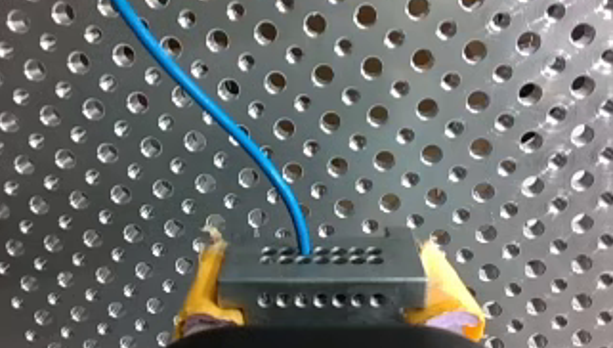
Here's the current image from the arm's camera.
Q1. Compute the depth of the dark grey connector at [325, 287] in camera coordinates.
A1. 114 mm.

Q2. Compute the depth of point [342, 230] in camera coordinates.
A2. 260 mm.

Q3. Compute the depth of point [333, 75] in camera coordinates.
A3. 238 mm.

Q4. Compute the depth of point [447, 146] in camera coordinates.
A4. 242 mm.

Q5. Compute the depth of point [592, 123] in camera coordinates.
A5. 233 mm.

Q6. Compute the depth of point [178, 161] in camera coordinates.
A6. 259 mm.

